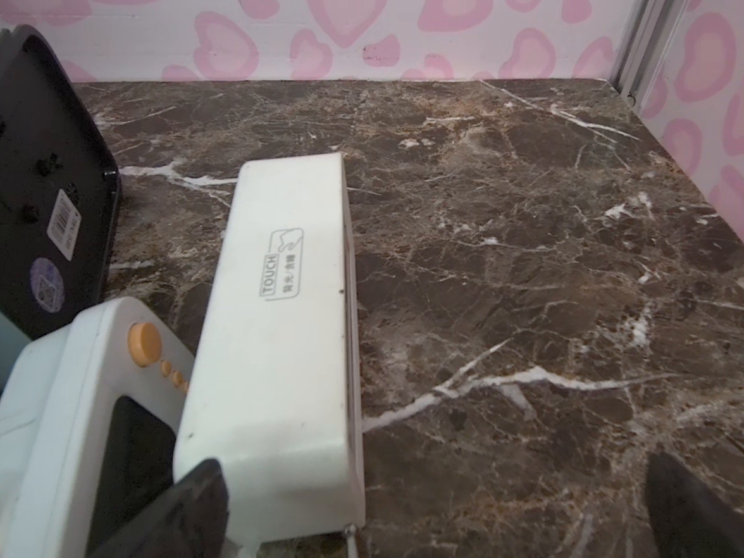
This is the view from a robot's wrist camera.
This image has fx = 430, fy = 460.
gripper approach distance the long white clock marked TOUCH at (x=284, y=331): 1.8 inches
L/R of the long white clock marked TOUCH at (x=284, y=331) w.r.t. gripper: left
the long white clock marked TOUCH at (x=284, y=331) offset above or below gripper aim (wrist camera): 0.1 inches up
